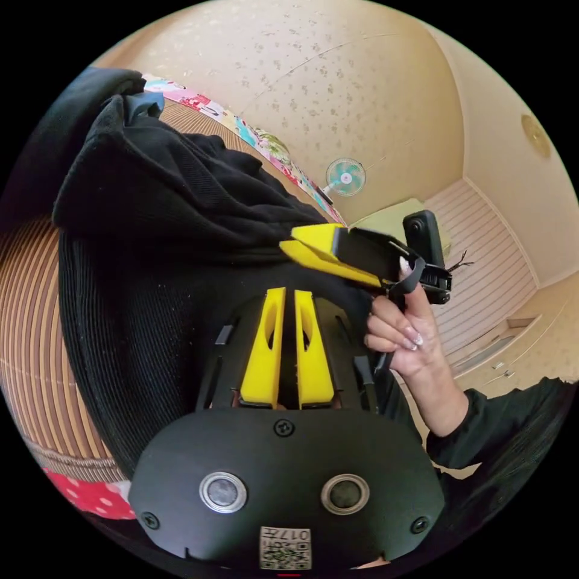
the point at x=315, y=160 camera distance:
1145 mm
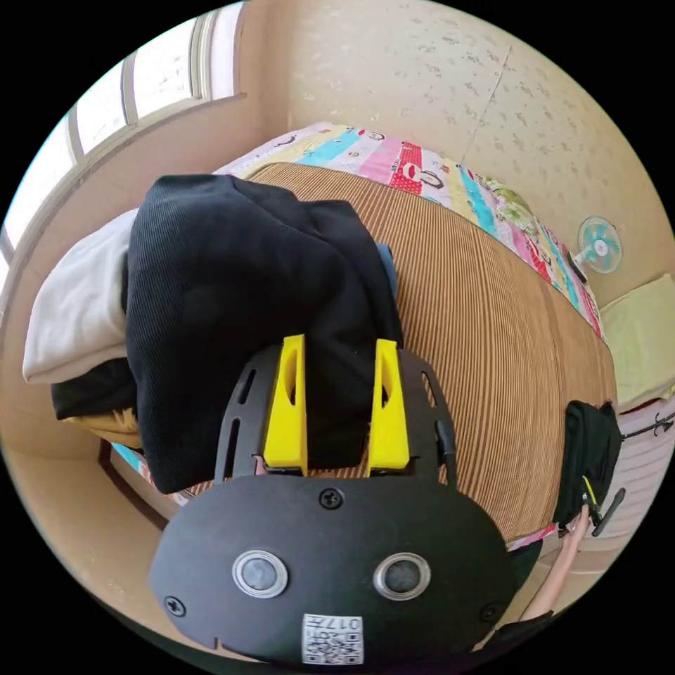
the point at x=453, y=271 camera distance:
355 mm
